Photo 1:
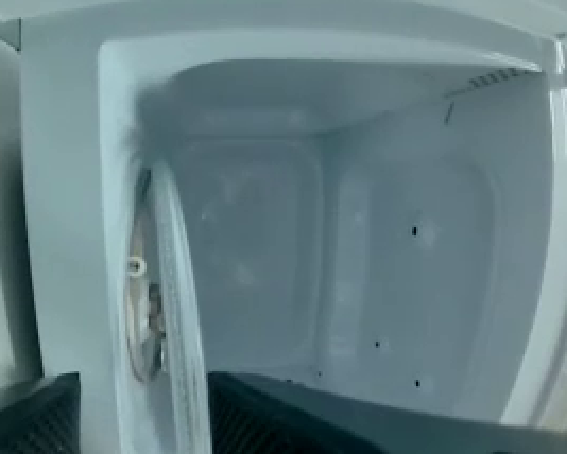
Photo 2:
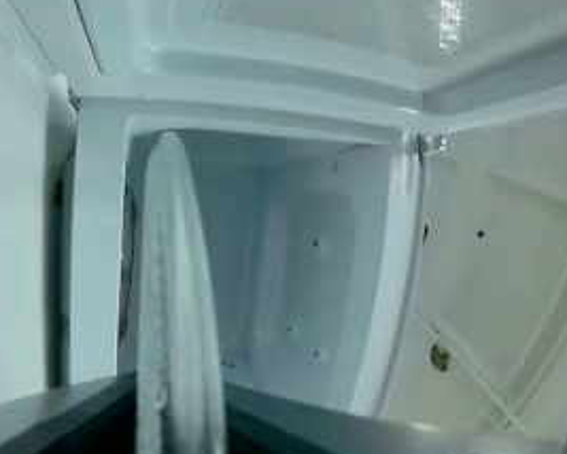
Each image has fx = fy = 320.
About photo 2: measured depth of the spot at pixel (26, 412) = 2.3 inches
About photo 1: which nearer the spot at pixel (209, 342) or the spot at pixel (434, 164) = The spot at pixel (434, 164)
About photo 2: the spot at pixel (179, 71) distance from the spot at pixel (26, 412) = 5.3 inches
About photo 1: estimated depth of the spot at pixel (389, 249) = 11.5 inches
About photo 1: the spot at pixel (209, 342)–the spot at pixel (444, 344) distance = 10.3 inches
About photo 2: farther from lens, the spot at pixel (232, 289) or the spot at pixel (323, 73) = The spot at pixel (232, 289)
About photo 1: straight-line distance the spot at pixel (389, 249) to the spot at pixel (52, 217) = 10.6 inches
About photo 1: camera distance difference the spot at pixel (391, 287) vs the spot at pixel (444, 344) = 2.9 inches
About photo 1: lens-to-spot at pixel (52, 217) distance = 3.2 inches
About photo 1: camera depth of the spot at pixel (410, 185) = 9.7 inches
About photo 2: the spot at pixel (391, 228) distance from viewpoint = 9.0 inches
